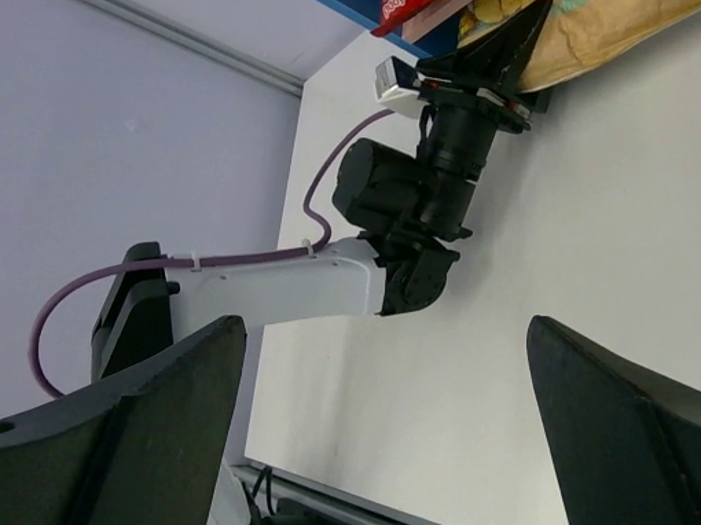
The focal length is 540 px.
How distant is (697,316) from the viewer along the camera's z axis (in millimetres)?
348

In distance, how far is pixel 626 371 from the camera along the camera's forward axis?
9.6cm

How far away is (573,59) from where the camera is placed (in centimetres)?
41.9

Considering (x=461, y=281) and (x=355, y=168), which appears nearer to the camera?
(x=355, y=168)

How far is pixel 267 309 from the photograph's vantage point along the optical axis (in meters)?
0.45

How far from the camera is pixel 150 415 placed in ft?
0.31

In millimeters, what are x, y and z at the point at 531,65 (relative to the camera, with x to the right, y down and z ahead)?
(151, -165, 437)

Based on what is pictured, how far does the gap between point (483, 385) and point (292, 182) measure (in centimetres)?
61.7

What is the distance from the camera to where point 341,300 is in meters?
0.47

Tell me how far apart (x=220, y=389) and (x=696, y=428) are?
99 millimetres

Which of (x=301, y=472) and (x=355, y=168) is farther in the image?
(x=301, y=472)

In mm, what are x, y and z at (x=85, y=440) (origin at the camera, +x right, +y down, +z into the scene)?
(-35, 24, 75)

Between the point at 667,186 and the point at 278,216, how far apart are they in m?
0.76

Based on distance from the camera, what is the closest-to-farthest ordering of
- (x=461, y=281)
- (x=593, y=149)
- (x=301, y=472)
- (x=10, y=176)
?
(x=593, y=149) < (x=461, y=281) < (x=301, y=472) < (x=10, y=176)

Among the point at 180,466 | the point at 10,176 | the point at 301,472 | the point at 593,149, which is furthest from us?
the point at 10,176

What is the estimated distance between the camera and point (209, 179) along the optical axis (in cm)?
98.1

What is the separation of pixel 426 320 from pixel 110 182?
591 mm

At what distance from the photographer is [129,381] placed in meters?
0.10

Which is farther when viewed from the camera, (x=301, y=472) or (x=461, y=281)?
(x=301, y=472)

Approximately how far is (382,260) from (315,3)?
0.57 m

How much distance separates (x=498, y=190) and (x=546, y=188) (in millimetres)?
62

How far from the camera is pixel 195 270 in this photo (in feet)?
1.42

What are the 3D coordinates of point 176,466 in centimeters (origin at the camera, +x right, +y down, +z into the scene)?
(-3.3, 3.9, 10.5)
